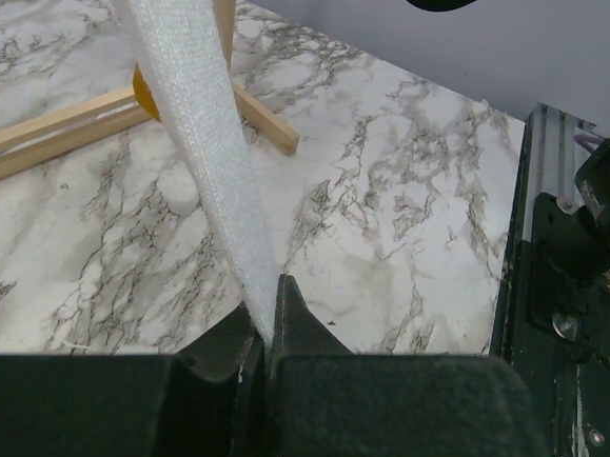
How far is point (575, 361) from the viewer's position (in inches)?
15.05

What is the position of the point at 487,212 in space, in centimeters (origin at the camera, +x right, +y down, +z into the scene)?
(21.3, -1.9, 48.6)

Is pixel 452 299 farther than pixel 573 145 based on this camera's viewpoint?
No

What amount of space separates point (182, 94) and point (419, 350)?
0.342m

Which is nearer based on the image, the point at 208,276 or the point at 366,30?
the point at 208,276

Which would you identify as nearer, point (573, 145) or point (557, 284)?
point (557, 284)

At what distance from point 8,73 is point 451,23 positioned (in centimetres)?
59.1

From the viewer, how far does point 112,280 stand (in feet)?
1.105

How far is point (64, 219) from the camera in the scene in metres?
0.361

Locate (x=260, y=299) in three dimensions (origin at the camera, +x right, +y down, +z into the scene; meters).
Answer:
(-0.010, 0.017, 0.097)

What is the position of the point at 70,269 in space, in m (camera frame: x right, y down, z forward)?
(-0.195, 0.034, 0.335)

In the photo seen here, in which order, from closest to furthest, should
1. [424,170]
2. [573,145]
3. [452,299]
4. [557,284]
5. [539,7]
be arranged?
[452,299], [557,284], [424,170], [539,7], [573,145]

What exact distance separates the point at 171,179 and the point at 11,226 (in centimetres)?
14.4

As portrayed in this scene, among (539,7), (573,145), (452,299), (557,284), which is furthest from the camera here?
(573,145)

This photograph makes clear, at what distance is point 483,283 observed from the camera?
421mm

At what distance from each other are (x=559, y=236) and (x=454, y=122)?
0.226 meters

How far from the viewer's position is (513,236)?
1.546 ft

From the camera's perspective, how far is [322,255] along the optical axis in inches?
15.70

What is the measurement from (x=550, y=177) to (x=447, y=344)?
1.056 feet

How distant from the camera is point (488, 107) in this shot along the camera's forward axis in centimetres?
62.9

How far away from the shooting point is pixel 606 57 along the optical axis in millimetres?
575

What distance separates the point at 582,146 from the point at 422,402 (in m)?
0.719

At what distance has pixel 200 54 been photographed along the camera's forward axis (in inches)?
2.98
